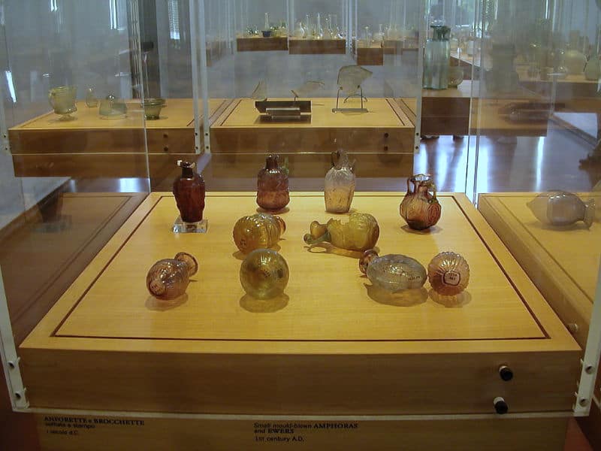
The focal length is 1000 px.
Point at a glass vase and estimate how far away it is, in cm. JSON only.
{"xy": [339, 184], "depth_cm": 169.8}
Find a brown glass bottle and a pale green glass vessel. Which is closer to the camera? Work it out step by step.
Brown glass bottle: pixel (189, 193), depth ~ 161.0 cm
Pale green glass vessel: pixel (264, 273), depth ~ 136.2 cm
Comparison: 136.2 < 161.0
Closer to the camera: pale green glass vessel
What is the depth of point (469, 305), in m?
1.38
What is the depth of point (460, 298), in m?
1.40
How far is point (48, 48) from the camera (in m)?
1.65
